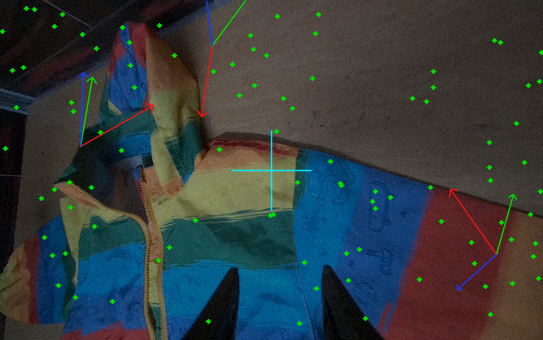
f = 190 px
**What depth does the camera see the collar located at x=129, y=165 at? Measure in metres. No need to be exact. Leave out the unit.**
0.30

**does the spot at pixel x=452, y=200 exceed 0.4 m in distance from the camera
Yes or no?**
No

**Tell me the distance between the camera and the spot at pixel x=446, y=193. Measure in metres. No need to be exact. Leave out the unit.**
0.16

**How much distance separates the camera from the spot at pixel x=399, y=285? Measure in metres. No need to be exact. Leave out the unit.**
0.16

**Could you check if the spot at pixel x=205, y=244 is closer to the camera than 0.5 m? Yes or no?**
Yes

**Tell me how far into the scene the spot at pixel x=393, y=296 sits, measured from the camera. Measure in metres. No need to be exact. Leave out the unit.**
0.16

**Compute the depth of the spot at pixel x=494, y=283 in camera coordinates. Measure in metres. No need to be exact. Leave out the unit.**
0.14

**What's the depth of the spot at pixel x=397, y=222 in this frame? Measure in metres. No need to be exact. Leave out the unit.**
0.17

